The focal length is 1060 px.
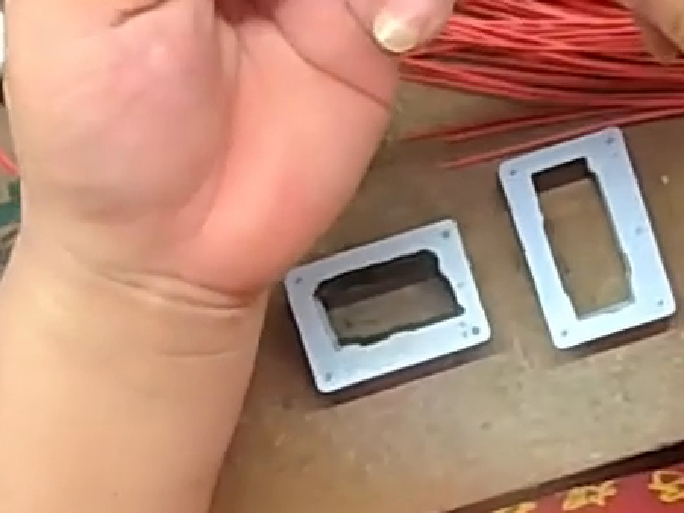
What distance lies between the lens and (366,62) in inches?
9.76

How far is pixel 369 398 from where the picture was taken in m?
0.35

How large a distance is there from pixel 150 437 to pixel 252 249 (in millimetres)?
59

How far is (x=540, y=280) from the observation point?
324 millimetres

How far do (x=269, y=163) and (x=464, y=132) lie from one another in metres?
0.11

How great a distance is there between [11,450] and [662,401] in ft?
0.64

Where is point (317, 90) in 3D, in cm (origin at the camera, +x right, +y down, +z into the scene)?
(-0.6, -3.9, 24.6)

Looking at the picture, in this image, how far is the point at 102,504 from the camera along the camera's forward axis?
0.28 m

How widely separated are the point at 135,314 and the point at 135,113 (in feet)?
0.18

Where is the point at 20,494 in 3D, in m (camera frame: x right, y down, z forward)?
(-0.078, 0.057, 0.269)

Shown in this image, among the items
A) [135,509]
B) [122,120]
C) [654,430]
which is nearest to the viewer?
[122,120]

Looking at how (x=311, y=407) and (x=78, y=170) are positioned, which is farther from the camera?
(x=311, y=407)

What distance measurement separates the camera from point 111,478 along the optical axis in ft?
0.90

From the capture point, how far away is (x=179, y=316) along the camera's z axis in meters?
0.26

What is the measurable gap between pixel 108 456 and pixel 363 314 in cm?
10.3

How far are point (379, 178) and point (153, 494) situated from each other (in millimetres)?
121

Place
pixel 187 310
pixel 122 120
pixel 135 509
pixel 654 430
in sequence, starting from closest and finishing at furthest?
1. pixel 122 120
2. pixel 187 310
3. pixel 135 509
4. pixel 654 430

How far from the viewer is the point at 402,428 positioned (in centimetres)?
34.8

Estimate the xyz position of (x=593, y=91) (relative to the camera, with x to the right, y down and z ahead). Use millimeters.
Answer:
(80, -52, 331)

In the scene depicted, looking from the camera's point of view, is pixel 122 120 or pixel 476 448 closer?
pixel 122 120

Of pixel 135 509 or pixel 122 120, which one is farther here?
pixel 135 509

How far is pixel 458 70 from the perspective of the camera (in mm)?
336

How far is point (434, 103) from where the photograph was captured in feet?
1.11
